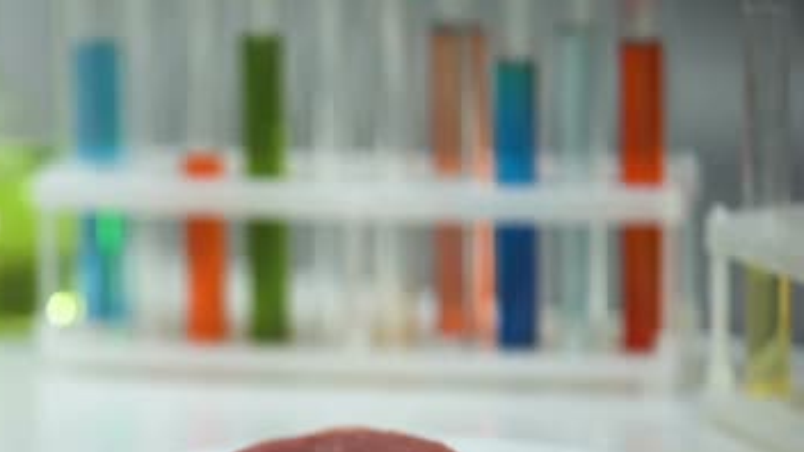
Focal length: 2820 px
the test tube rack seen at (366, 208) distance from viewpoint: 40.5 in.
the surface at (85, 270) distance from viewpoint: 42.5 in.
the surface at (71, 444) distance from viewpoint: 38.9 in.
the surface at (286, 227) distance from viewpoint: 41.5 in.
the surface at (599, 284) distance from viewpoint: 40.5 in.
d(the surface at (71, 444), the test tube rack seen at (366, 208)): 5.6 in.
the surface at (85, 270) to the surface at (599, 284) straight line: 7.7 in.
